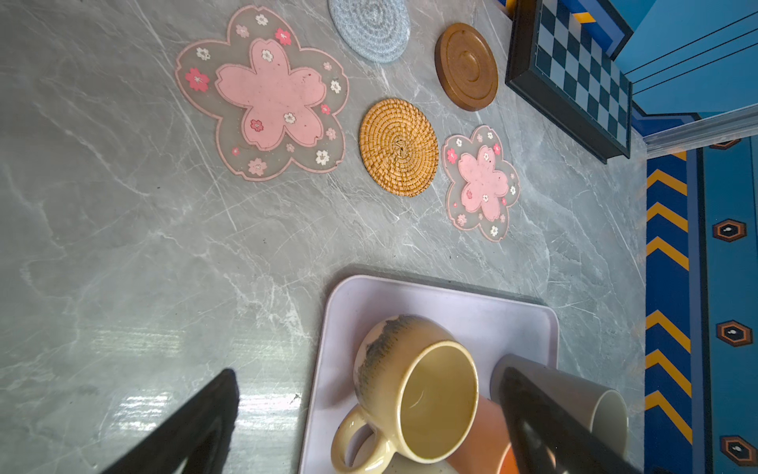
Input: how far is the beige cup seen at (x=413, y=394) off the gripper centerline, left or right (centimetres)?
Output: Close to 4.1 centimetres right.
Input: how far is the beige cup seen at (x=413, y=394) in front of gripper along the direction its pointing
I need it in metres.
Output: Looks like 0.099 metres.
